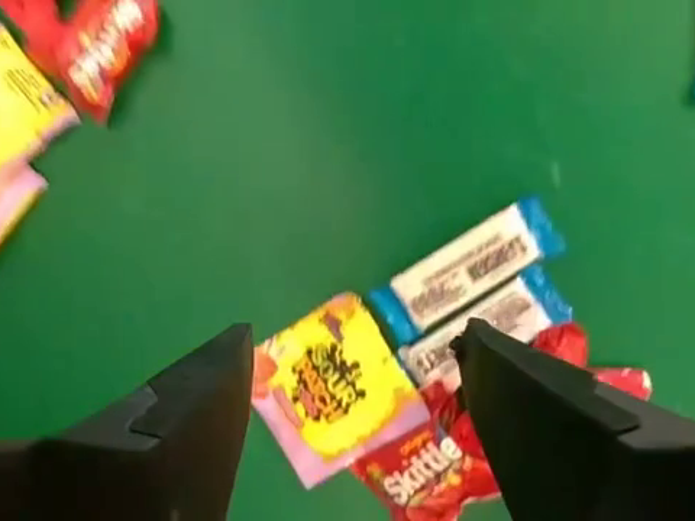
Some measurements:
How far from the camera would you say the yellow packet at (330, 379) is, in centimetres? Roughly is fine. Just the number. 25
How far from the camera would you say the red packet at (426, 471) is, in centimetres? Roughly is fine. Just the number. 24
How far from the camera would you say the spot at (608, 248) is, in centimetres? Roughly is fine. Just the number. 24
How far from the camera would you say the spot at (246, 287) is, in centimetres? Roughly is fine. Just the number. 26
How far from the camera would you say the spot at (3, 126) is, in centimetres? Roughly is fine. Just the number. 27
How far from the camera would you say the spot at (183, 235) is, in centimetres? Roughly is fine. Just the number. 27
